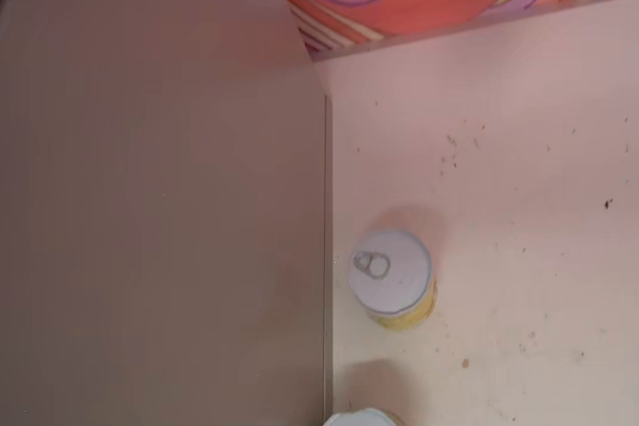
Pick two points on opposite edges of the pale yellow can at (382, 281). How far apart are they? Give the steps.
Physical span ≈ 7.2 cm
Opposite edges: (350, 287), (433, 274)
Apparent span = √((433 - 350)² + (287 - 274)²) = 84 px
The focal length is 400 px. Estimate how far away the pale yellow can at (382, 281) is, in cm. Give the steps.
Distance from the camera = focal length × physical span / apparent span = 400 × 7.2 / 84 = 34.3 cm
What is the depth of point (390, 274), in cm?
34.4
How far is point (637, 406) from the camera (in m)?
0.318
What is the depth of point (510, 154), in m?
0.432
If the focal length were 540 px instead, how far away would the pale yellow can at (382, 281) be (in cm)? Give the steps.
Distance from the camera = focal length × physical span / apparent span = 540 × 7.2 / 84 = 46.3 cm
